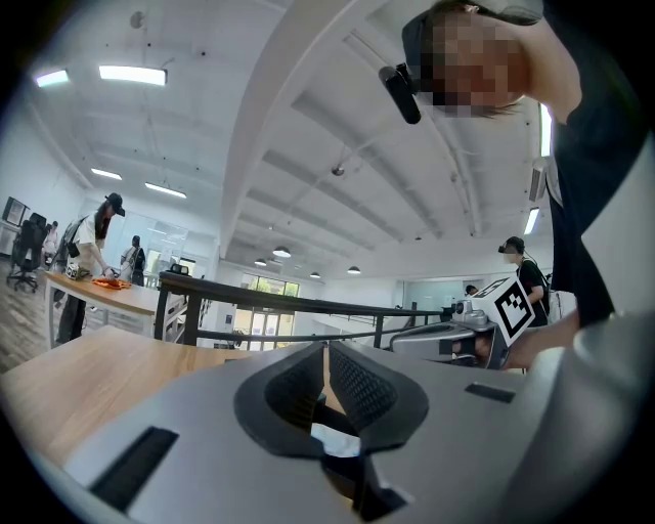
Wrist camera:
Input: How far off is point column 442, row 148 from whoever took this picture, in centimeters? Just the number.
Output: 177.0
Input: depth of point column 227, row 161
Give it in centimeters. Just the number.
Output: 118.7
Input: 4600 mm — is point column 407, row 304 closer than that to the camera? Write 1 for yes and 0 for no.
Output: 0
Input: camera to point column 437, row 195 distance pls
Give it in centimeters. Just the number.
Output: 313.6
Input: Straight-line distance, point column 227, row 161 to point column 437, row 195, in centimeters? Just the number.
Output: 417.6
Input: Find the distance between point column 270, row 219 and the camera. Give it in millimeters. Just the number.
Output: 5284
